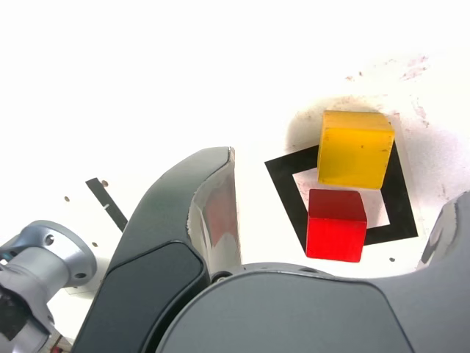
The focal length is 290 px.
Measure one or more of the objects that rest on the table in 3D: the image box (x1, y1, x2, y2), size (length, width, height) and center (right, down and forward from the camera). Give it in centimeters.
1. yellow cube: [318, 111, 394, 189]; [4.2, 4.2, 3.9]; [8.0, -2.1, 19.9] cm

